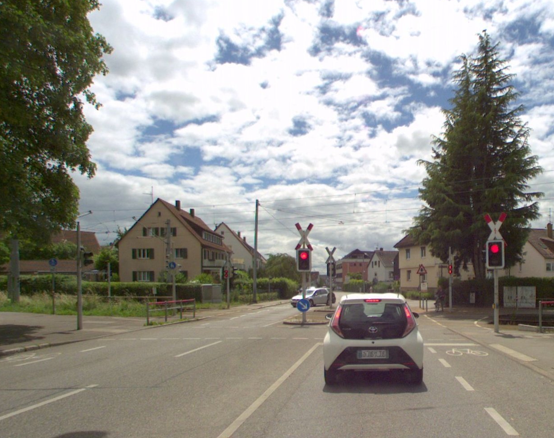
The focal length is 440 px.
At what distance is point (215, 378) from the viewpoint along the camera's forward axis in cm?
752

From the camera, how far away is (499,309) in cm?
2466

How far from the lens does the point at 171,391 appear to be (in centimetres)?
679

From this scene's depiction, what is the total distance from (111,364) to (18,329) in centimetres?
964

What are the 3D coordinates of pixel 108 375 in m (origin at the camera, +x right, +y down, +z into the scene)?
(-2.99, 2.85, 8.43)

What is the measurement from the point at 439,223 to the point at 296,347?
18.1 metres

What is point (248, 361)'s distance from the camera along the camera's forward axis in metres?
9.15

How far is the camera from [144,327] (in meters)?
18.7

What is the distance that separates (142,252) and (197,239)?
8.72 meters

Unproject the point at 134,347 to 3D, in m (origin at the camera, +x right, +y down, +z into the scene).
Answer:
(-3.78, 3.53, 12.68)

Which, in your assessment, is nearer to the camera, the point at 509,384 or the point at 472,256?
the point at 509,384

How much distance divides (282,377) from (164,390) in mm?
1860

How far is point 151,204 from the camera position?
60.9 metres

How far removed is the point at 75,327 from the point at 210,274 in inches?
1769

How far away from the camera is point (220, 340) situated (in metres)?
13.5

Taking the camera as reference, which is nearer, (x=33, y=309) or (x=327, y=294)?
(x=33, y=309)

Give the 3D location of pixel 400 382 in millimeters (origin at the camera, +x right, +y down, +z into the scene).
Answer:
(1949, 2552, 6412)

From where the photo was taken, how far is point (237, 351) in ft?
35.7

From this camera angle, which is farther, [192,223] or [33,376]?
[192,223]

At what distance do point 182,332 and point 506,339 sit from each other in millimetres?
11409

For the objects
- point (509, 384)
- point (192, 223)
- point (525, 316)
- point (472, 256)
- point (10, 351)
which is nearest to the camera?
point (509, 384)

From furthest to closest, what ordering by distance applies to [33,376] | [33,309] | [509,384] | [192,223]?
[192,223] > [33,309] > [33,376] > [509,384]

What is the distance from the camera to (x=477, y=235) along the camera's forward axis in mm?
27788
